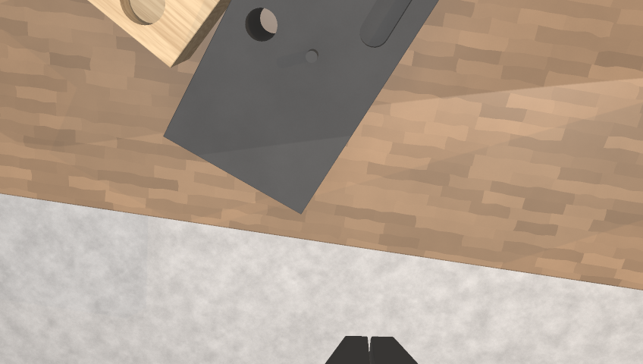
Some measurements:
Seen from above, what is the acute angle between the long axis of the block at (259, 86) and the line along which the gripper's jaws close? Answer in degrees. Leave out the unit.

60

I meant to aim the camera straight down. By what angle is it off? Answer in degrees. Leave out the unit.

21

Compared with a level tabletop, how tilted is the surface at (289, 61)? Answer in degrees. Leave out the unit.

0

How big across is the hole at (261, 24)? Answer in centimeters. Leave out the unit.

2

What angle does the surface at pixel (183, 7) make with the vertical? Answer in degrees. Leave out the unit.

90

